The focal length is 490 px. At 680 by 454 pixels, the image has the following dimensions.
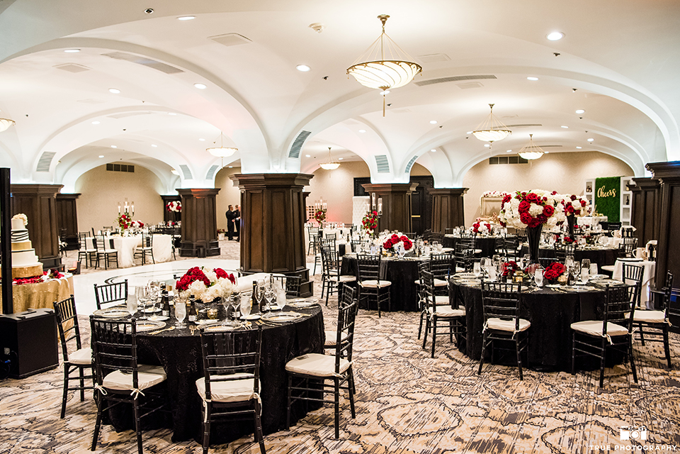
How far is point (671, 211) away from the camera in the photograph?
682 cm

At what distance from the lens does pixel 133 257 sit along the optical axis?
14617 mm

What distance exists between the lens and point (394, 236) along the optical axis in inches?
321

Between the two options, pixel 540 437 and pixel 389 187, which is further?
pixel 389 187

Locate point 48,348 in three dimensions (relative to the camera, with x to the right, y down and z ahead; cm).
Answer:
(-320, 133, 535)

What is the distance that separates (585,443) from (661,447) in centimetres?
51

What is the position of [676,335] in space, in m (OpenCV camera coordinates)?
(4.50, 1.44, 6.52)

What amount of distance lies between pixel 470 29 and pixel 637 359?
4.16 m

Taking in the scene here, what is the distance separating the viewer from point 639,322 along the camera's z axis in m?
5.20

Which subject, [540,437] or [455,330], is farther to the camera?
[455,330]

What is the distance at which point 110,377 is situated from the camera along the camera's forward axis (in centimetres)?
362

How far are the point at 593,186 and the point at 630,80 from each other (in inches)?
562

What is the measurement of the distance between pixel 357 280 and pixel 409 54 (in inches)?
152

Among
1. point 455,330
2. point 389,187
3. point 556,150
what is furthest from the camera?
point 556,150

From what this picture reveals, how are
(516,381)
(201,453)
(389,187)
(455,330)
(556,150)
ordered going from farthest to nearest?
(556,150) > (389,187) > (455,330) > (516,381) > (201,453)

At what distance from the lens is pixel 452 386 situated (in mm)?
4773

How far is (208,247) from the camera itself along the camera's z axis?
55.4 feet

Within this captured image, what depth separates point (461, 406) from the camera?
4293mm

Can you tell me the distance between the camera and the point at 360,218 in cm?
2167

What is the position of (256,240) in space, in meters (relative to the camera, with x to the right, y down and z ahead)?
(-1.57, 0.26, 9.09)

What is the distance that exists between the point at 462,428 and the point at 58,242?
12.7 meters

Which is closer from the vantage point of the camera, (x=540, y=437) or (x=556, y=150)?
(x=540, y=437)

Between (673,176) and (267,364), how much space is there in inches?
243
